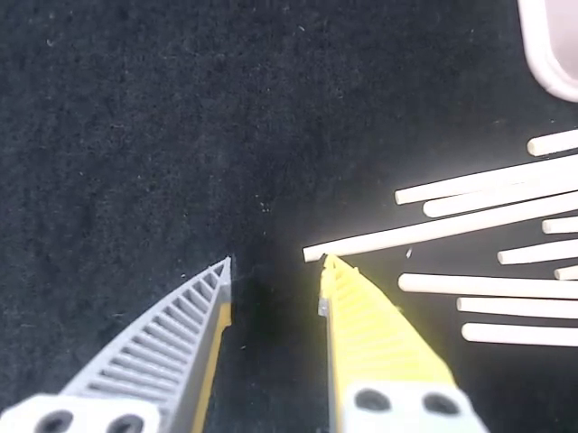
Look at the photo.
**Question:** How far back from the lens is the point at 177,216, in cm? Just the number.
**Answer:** 13.3

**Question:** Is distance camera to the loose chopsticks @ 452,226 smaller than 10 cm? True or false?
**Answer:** false

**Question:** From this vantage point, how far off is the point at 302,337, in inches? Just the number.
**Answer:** 5.2

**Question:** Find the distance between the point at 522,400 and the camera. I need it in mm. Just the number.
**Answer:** 131

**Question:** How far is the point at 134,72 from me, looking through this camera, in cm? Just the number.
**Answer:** 13.4

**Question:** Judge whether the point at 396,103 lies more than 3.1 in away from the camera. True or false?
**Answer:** true

